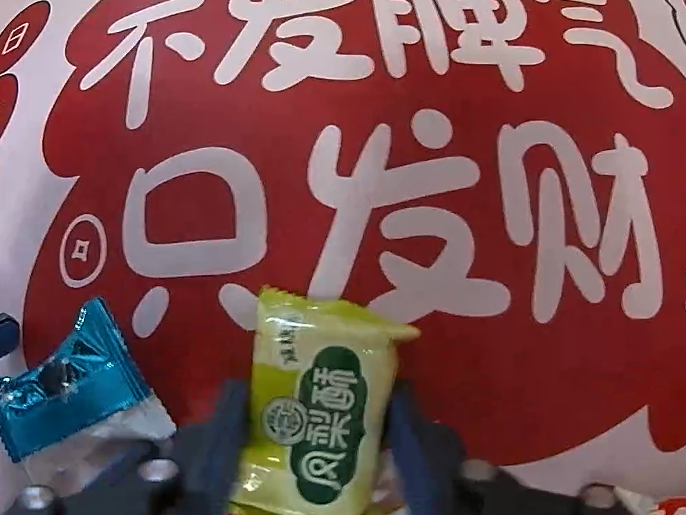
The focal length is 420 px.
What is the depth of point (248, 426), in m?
0.111
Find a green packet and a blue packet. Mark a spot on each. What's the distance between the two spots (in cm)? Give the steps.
Green packet: pixel (323, 360), depth ≈ 11.3 cm
Blue packet: pixel (89, 397), depth ≈ 11.9 cm
Offset in the image plane ≈ 7.7 cm
Depth offset = 11.9 - 11.3 = 0.6 cm
Straight-line distance = √(offset in the image plane² + depth offset²) = √(7.7² + 0.6²) = 7.7 cm
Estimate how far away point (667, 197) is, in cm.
12.5
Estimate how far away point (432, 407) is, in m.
0.124
